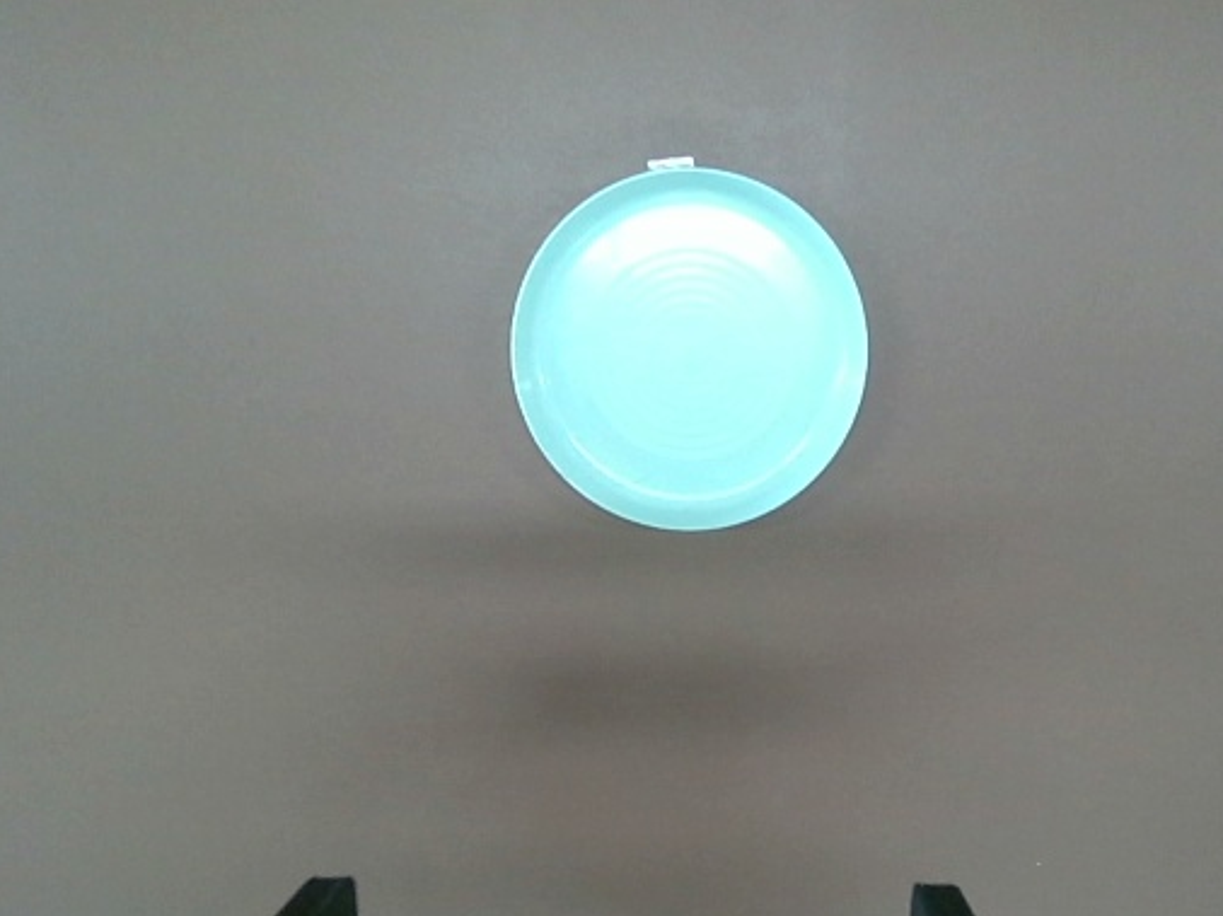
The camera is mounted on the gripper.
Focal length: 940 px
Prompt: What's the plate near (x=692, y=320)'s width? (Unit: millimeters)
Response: 185

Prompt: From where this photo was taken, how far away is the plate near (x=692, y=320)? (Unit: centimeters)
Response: 49.5

